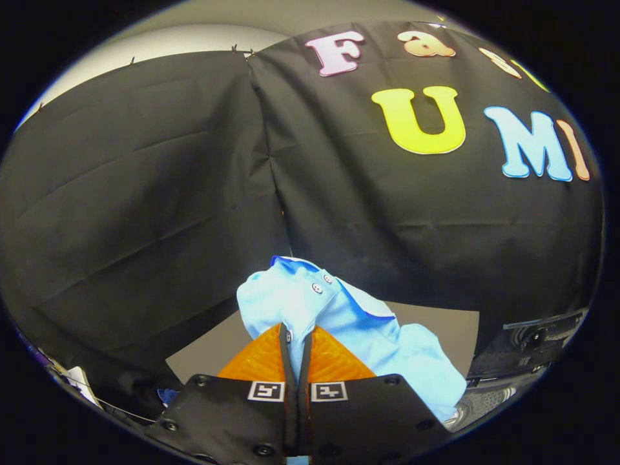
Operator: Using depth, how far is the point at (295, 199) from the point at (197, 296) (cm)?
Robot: about 59.1 cm
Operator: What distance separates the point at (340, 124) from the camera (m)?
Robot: about 0.701 m
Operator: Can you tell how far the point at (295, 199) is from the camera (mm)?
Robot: about 875 mm
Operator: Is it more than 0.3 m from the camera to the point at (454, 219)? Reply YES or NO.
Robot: YES
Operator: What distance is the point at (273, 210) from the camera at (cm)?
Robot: about 87.7 cm
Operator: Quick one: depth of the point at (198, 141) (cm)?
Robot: about 60.2 cm
